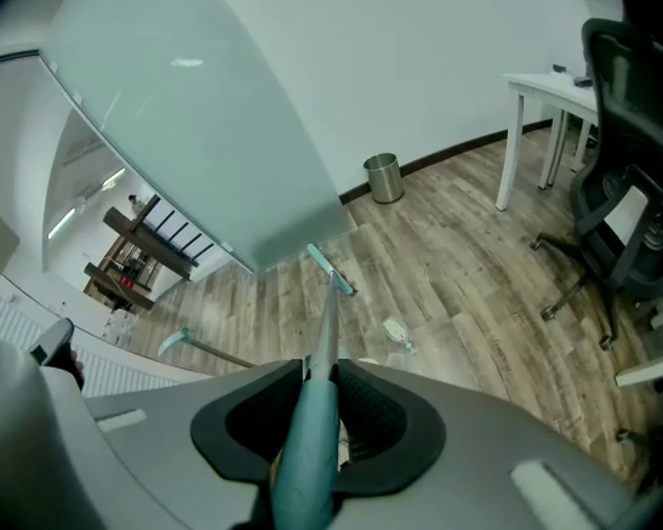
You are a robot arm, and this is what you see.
**In the actual world, the spot at (284, 171) is how far from the spot at (429, 291)?
1) 23.6 inches
2) 37.8 inches**
2) 37.8 inches

**Between the spot at (429, 291) and the spot at (299, 251), what's closest to the camera?
1) the spot at (429, 291)
2) the spot at (299, 251)**
1) the spot at (429, 291)

**Compute the depth of the spot at (284, 171) in camera coordinates.
1) 74.4 inches
2) 16.9 inches
3) 35.4 inches**
3) 35.4 inches

**How far off is the spot at (176, 198) from whoever took this picture?
1) 34.1 inches
2) 56.3 inches
3) 12.6 inches
4) 20.7 inches**
1) 34.1 inches

**Which one is less deep in the scene, the spot at (484, 322) or the spot at (453, 191)?
1) the spot at (484, 322)
2) the spot at (453, 191)**
1) the spot at (484, 322)

**Depth of the spot at (434, 322) from the viewer?
1) 29.2 inches
2) 2.9 inches
3) 13.5 inches
4) 6.2 inches**
1) 29.2 inches

